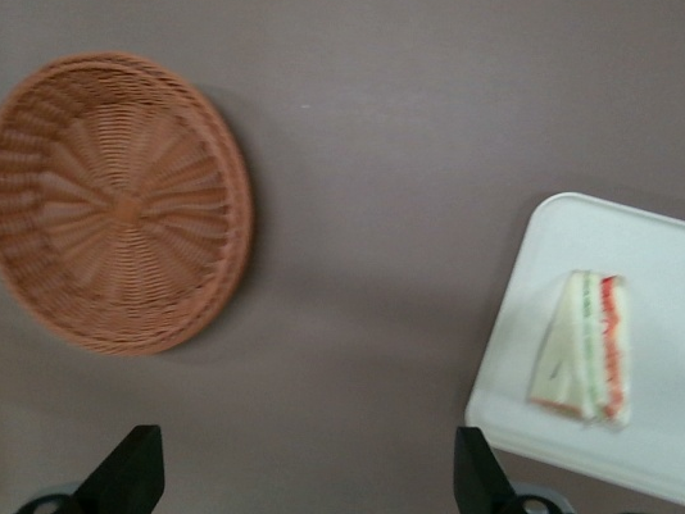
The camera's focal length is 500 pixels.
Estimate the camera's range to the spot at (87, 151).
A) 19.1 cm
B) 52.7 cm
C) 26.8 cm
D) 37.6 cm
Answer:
B)
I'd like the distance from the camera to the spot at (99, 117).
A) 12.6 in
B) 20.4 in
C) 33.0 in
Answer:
B)
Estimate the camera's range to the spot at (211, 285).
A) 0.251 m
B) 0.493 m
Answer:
B)
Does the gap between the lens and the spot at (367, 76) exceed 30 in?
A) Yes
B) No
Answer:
B)
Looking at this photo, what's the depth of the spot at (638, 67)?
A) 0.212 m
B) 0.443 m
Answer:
B)
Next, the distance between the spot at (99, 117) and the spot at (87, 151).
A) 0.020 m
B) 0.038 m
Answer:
B)
